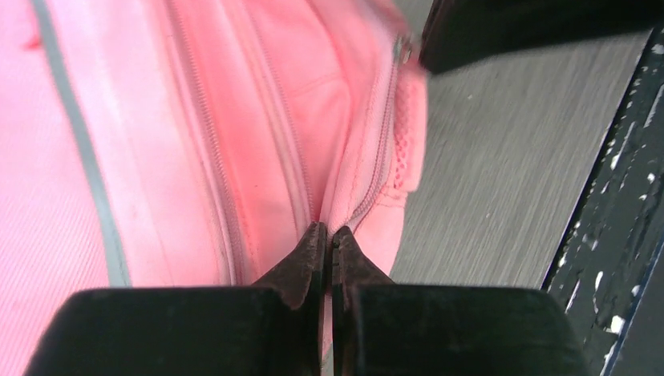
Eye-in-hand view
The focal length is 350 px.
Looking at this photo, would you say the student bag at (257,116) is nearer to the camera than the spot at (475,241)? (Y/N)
Y
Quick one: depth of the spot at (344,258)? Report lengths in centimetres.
I'd say 10.1 cm.
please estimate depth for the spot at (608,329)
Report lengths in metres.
The spot at (608,329) sits about 0.253 m away.
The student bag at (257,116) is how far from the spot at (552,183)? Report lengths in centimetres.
roughly 22.7 cm
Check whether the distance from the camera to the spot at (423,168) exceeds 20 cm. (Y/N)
Y
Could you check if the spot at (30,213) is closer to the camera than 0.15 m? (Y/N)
N
